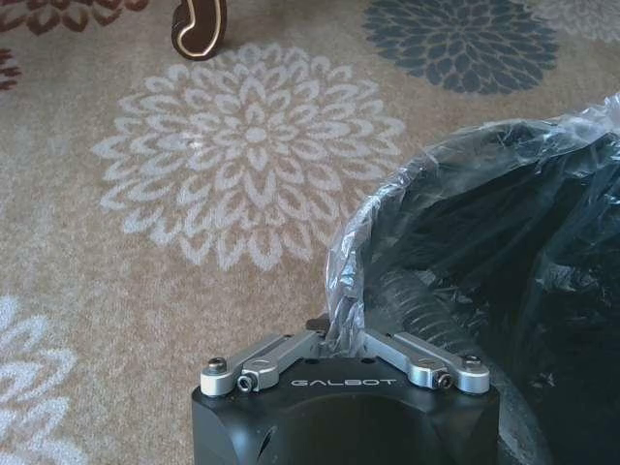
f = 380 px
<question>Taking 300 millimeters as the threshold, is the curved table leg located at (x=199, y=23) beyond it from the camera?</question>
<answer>yes</answer>
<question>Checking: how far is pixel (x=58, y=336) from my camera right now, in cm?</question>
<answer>Its depth is about 40.8 centimeters.</answer>
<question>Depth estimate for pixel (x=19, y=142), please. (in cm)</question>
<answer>Depth: 53.9 centimeters.</answer>
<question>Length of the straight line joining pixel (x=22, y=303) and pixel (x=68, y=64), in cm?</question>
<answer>Somewhere around 42.5 centimeters.</answer>
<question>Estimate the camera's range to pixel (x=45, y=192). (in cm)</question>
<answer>Maybe 50.0 centimeters.</answer>
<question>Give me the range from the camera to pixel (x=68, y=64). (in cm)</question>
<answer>It's roughly 63.0 centimeters from the lens.</answer>
